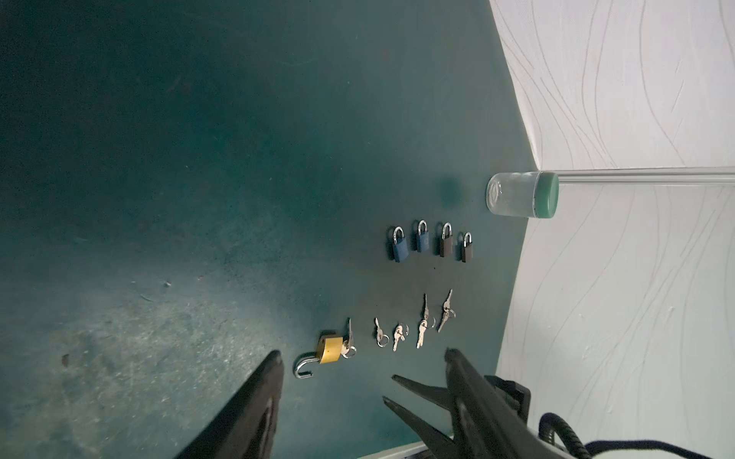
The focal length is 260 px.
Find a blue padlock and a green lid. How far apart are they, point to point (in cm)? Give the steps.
Blue padlock: pixel (399, 241), depth ≈ 33.5 cm
Green lid: pixel (547, 184), depth ≈ 46.2 cm
Offset across the image ≈ 29.7 cm
Depth offset = 46.2 - 33.5 = 12.7 cm
Distance = √(offset across the image² + depth offset²) = √(29.7² + 12.7²) = 32.3 cm
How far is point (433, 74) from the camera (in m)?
0.368
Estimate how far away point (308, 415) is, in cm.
26.7
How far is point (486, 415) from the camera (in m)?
0.065
